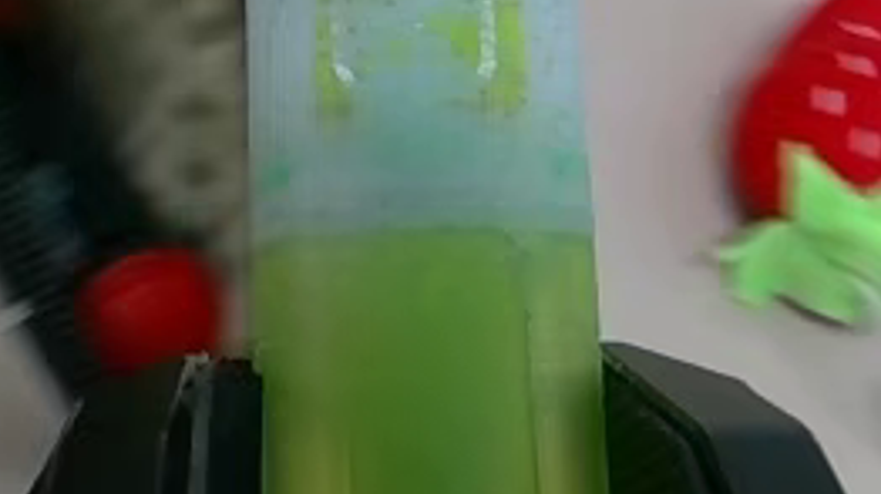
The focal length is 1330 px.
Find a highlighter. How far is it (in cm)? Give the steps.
Position in the image: (408, 55)
Endpoints: (254, 101), (580, 83)
Span in pixels = √((580 − 254)² + (101 − 83)²) = 326 px
Physical span ≈ 2.4 cm
Distance = focal length × physical span / span in pixels = 1330 × 2.4 / 326 = 9.8 cm
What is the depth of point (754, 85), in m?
0.405
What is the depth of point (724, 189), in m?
0.395
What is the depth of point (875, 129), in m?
0.375
